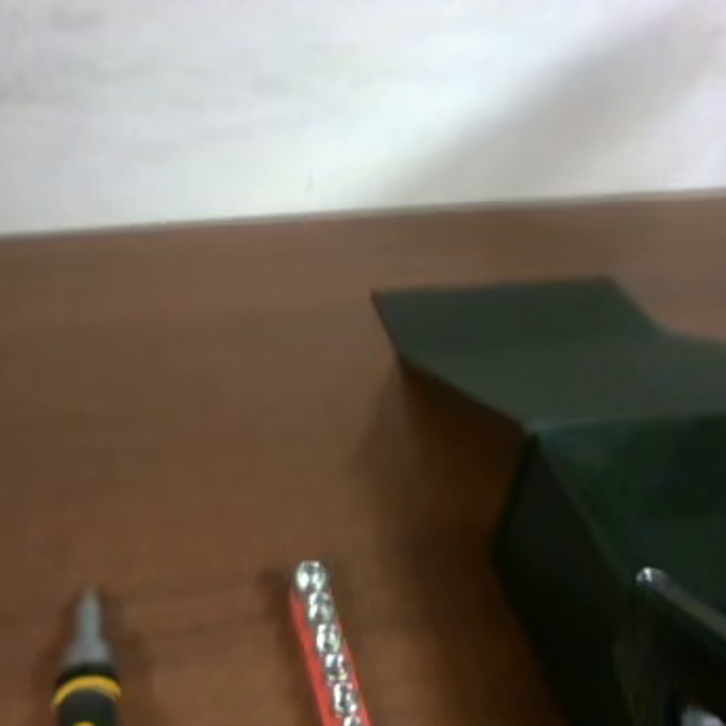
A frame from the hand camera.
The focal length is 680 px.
[request] Measured only along the gripper's pointing direction, how far away from the fingertips is the screwdriver? (in centimeters)
[reply] 11.5cm.
[request] In the wrist camera image, does the gripper need to move up or down to point straight at the screwdriver?
[reply] Down.
[request] Q: lateral offset of the screwdriver from the end effector's fingertips. (in centimeters)
[reply] 8.3cm to the left.
